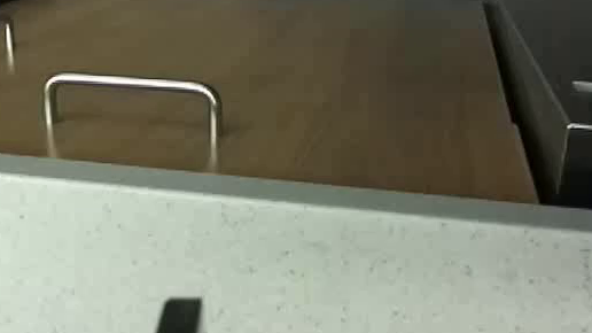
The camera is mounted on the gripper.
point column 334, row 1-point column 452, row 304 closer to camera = point column 452, row 304
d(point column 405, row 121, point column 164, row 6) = 0.532 m
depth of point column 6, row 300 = 0.424 m
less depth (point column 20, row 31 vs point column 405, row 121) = point column 405, row 121
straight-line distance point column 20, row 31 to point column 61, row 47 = 0.092 m
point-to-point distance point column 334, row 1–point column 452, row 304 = 0.758 m
